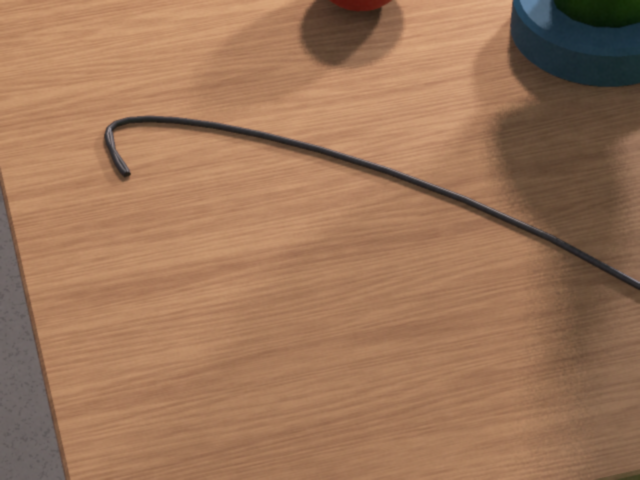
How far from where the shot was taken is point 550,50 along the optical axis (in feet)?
4.093

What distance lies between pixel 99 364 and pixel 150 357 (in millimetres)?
31

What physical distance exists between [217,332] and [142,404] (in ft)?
0.237

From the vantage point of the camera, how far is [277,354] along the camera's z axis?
1069 mm

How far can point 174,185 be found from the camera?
3.871 feet

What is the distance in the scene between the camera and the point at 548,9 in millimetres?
1264

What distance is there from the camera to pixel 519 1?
127.2cm

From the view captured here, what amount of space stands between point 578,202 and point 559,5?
17.2cm

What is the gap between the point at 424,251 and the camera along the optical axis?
113.4 centimetres

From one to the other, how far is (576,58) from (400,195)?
0.175 metres

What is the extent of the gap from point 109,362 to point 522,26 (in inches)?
16.11

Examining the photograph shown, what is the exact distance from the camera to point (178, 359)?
3.496 ft

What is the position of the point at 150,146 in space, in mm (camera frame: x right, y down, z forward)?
(-117, -65, 1209)

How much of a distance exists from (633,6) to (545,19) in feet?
0.206

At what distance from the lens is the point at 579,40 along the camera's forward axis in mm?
1238

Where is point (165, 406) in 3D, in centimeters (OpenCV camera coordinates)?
(-9.2, 9.9, 103.9)

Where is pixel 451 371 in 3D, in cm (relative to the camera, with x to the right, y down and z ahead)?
(8.0, 8.0, 105.8)

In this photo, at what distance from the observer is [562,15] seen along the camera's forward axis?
125.9cm
